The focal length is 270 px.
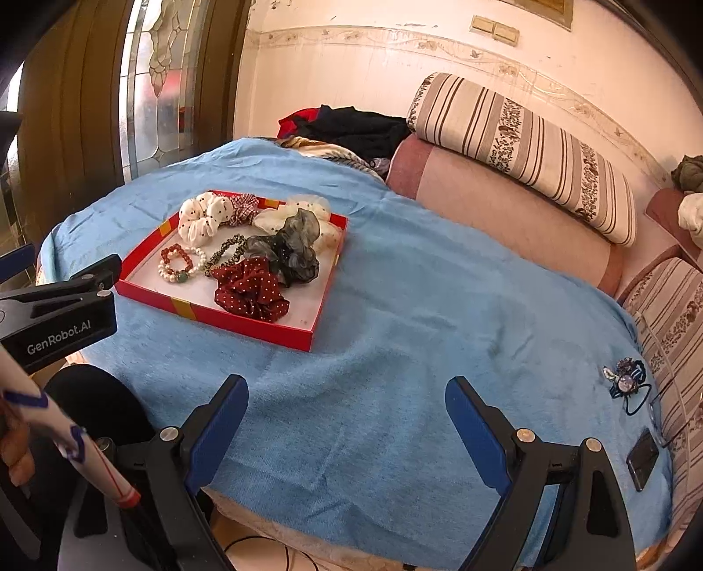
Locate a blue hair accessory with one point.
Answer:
[626,382]

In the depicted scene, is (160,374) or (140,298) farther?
(140,298)

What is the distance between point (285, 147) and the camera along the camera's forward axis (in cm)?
73.0

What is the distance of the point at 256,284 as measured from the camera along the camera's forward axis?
0.256 metres

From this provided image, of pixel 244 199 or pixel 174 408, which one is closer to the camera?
pixel 174 408

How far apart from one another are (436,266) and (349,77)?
0.905 meters

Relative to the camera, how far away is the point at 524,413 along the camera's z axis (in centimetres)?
24.4

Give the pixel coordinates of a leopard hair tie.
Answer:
[226,254]

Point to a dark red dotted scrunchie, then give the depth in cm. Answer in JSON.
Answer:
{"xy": [251, 288], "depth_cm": 25.2}

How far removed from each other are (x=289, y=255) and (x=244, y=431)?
0.633ft

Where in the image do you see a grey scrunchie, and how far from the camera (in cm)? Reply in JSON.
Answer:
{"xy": [290, 251], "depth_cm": 29.9}

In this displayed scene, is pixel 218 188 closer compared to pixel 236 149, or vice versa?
pixel 218 188

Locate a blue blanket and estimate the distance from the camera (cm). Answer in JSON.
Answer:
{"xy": [440, 308], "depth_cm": 35.7}

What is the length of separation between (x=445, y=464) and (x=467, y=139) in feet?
2.218

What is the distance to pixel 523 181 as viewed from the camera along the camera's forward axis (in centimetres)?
52.5

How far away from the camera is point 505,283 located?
441mm

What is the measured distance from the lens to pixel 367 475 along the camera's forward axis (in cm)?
18.2

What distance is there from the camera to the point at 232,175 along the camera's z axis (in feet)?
1.834

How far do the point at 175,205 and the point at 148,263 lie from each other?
0.199 meters

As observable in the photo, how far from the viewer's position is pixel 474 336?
32.7 centimetres

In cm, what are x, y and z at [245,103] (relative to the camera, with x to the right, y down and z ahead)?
(-49.8, -97.9, 98.1)

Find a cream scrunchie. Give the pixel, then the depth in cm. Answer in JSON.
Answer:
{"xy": [316, 203], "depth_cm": 41.3}

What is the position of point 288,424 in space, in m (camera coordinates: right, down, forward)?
(-0.048, 0.099, 0.201)
